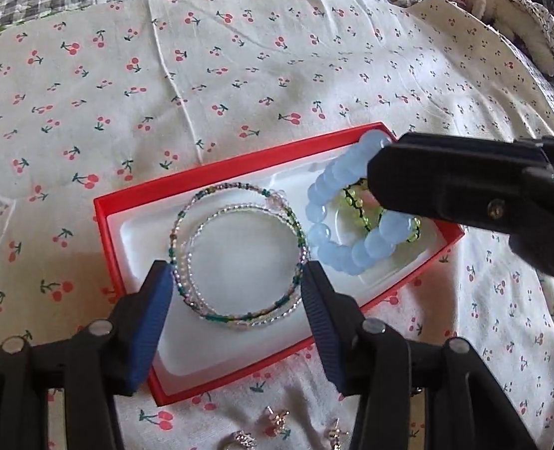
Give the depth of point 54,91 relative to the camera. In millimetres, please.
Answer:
About 188 millimetres.
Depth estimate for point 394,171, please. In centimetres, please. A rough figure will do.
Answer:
8 centimetres or so.
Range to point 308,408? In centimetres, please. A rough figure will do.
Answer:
Approximately 15 centimetres.
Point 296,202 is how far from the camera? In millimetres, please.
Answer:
I'd estimate 164 millimetres.
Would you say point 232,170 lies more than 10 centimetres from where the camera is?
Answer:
Yes
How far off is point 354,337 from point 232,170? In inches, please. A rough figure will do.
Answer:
About 4 inches.
